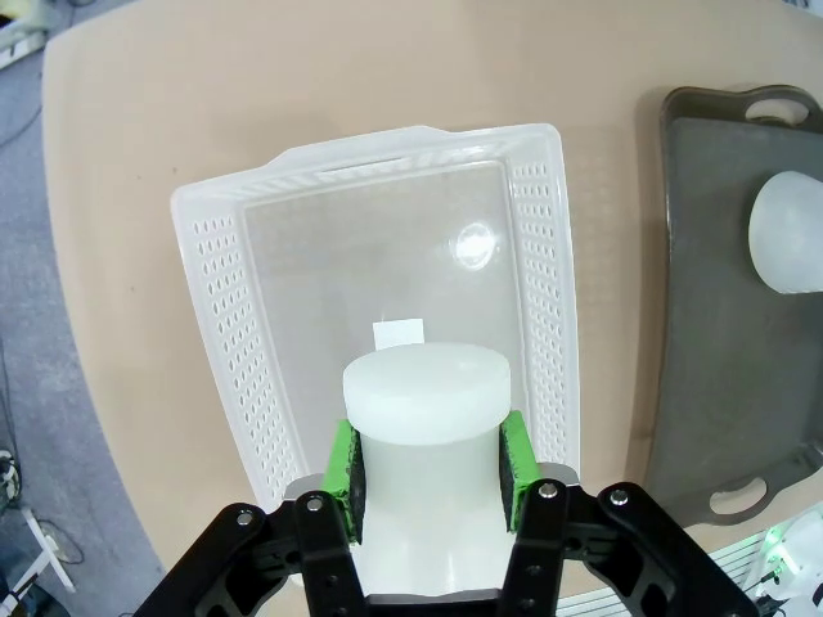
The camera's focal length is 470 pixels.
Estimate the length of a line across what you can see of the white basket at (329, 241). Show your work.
Physical size ≈ 21.0 cm
Edges: (203, 335), (574, 289)
Size in the image = √((574 - 203)² + (335 - 289)²) = 374 px
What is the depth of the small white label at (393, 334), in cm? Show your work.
Physical size ≈ 3.3 cm
Edges: (375, 336), (422, 331)
Size in the image = √((422 - 375)² + (336 - 331)²) = 47 px
Depth = focal length · physical size / size in the image = 470 · 3.3 / 47 = 33.0 cm
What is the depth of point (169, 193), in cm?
29.5
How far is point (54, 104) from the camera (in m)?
0.26
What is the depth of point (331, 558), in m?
0.09
